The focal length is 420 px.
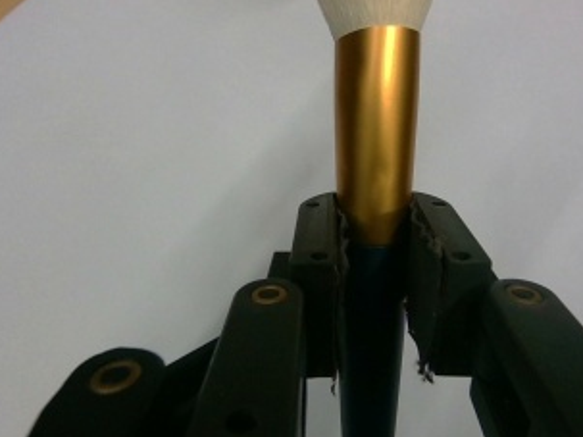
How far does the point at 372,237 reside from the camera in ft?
0.298

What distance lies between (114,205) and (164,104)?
2.54 inches

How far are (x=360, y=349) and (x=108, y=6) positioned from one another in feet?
0.961

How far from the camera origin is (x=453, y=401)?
0.163m

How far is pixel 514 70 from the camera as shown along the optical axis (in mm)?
209

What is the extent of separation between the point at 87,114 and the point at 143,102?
0.113 feet

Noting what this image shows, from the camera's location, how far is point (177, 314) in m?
0.201

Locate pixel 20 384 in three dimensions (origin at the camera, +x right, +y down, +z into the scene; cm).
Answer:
(-12.4, 7.6, 20.4)

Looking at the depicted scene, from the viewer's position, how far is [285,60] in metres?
0.241

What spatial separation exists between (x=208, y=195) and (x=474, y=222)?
0.132 m

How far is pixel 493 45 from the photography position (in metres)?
0.217

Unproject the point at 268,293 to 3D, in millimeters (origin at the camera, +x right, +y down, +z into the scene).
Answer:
(-4, 13, 73)

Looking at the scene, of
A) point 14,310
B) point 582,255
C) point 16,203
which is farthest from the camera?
point 16,203

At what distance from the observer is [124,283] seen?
0.212 metres

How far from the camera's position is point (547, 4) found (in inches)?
8.64

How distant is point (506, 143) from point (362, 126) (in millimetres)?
144

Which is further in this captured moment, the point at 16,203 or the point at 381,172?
the point at 16,203

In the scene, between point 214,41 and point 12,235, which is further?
point 214,41

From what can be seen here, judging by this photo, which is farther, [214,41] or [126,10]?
[126,10]

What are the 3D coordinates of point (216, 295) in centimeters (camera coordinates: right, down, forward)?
(-3.5, 3.6, 20.0)

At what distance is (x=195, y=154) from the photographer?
9.07 inches

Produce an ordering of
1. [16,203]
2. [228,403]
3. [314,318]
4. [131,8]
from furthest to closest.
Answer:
1. [131,8]
2. [16,203]
3. [314,318]
4. [228,403]

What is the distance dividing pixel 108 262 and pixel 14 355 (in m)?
0.059
